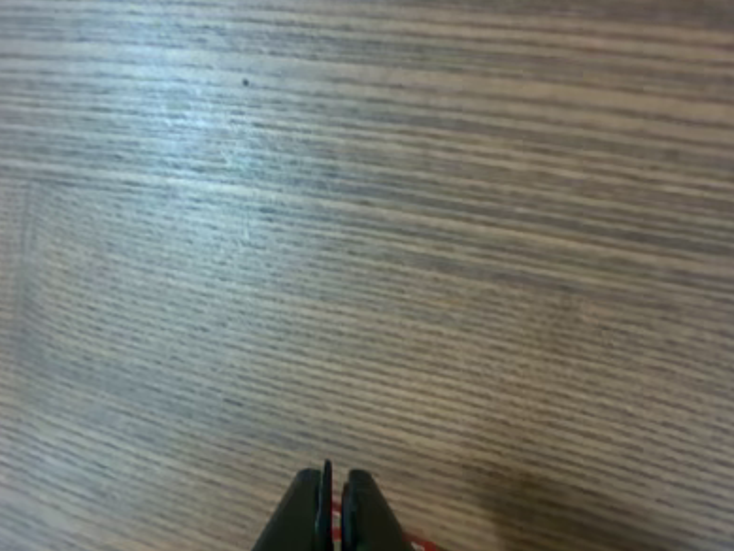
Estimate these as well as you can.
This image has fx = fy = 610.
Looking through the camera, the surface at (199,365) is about 0.147 m away.
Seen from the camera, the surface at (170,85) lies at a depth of 0.143 m.
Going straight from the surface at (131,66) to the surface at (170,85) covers 0.012 m.
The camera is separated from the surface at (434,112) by 0.129 m.
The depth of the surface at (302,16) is 0.134 m.
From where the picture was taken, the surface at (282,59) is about 0.136 m away.
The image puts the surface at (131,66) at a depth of 0.146 m.
